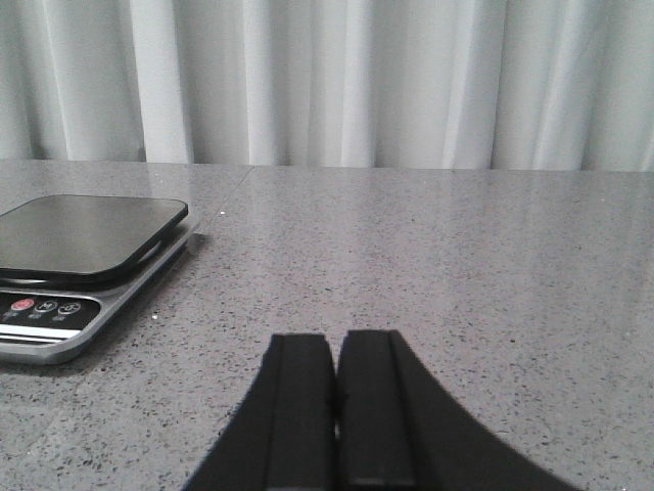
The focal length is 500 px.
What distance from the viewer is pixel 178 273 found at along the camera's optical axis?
388 mm

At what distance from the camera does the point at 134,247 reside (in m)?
0.35

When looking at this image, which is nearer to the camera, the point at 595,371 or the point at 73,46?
the point at 595,371

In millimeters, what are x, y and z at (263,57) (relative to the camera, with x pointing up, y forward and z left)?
(228, 657, 79)

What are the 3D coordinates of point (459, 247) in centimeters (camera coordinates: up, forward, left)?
(-1.2, 44.0, -11.8)

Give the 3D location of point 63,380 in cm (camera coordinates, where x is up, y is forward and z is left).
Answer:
(-7.7, 26.9, 13.8)

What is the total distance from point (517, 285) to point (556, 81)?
387 millimetres

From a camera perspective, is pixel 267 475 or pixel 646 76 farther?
pixel 646 76

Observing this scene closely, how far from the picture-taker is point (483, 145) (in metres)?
0.70

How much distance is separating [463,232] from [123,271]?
29.9 cm

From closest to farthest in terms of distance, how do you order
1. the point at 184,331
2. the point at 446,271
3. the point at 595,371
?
the point at 595,371 → the point at 184,331 → the point at 446,271

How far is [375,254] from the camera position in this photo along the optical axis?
425 millimetres

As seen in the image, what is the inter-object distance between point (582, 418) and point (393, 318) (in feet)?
0.40

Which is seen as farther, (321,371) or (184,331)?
(184,331)

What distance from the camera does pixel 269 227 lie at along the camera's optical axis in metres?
0.48

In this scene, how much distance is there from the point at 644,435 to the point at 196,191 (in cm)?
48.2

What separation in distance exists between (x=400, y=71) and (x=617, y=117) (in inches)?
11.52

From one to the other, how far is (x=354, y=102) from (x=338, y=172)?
95 mm

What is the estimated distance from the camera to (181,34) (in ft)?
2.15

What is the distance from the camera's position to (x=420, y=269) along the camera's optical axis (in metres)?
0.40

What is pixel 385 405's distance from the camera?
0.265 ft

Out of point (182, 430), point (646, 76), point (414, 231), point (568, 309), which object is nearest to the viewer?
point (182, 430)

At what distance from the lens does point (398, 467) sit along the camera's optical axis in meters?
0.07
